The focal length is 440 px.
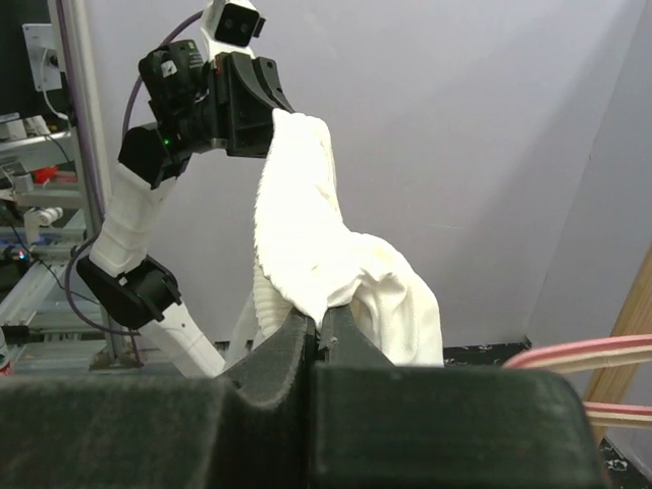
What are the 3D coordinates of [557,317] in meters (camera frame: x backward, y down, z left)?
(-1.078, 0.183, -0.583)

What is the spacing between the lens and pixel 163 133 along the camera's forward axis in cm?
52.7

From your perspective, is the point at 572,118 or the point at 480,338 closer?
the point at 572,118

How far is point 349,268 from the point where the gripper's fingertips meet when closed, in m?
0.02

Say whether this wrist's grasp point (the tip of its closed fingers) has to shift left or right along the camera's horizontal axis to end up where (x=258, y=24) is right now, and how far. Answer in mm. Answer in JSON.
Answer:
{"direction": "left", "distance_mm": 71}

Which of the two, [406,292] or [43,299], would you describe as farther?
[43,299]

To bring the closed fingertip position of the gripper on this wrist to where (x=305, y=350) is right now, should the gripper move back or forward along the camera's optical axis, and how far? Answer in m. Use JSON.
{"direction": "back", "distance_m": 0.057}

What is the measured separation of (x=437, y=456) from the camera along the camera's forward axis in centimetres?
3.0

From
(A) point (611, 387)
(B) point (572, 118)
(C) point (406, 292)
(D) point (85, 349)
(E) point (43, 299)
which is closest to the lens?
(C) point (406, 292)

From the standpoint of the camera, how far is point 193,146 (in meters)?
0.53

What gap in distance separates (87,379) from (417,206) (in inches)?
37.94

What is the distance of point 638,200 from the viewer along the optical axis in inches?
33.73

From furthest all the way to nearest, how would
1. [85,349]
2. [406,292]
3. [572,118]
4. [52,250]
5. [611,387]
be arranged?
[52,250]
[85,349]
[572,118]
[611,387]
[406,292]

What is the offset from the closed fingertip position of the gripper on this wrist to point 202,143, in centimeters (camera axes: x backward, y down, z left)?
(-36.8, -13.6, 14.1)

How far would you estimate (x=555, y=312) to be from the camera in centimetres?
108.3

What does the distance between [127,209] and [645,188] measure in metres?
0.93

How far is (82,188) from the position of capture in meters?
0.79

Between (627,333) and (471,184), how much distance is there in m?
0.49

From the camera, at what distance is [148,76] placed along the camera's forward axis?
1.674 ft

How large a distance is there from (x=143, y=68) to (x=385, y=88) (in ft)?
1.55

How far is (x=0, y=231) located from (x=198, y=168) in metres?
0.84

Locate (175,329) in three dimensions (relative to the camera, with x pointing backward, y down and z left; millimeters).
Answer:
(-682, 130, 229)

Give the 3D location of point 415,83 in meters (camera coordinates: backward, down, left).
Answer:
(-0.846, -0.311, -0.173)

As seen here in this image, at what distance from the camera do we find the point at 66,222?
1.38 m

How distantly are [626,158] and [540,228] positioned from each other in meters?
0.24

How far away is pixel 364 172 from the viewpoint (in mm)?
914

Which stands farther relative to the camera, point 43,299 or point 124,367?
point 43,299
